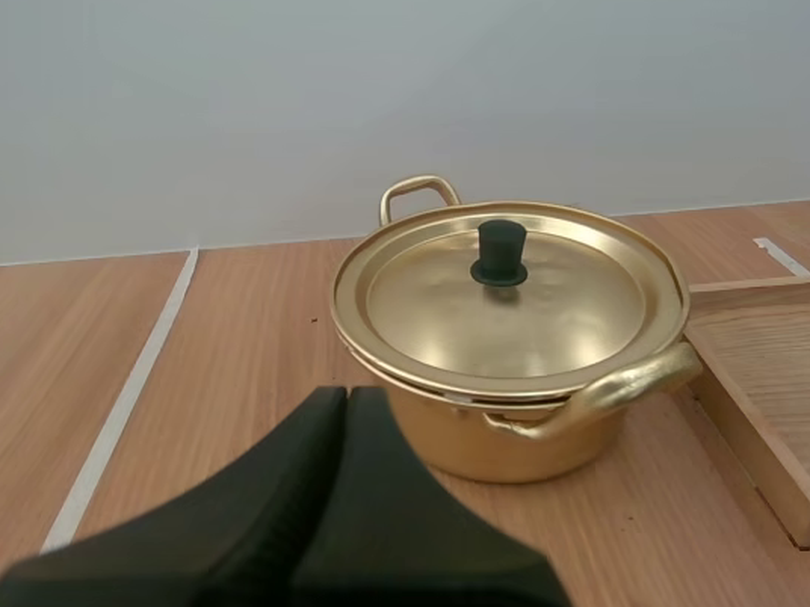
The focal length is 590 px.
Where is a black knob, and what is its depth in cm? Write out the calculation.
Position in the image: (500, 252)
Endpoints: (498, 219), (498, 286)
Span in pixels = 286 − 219 = 67 px
Real span ≈ 3.1 cm
Depth = focal length × real span / span in pixels = 590 × 3.1 / 67 = 27.3 cm
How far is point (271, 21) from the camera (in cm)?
40.3
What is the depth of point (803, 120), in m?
0.47
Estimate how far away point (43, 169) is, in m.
0.44
